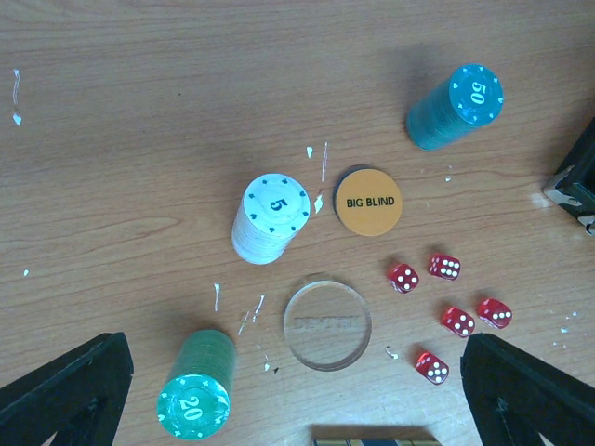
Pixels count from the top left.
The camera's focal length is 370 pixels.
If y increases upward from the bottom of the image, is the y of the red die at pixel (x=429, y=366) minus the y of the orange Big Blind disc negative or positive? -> negative
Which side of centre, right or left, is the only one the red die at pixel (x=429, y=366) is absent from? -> left
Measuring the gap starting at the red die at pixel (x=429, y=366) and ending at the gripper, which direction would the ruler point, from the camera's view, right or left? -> left
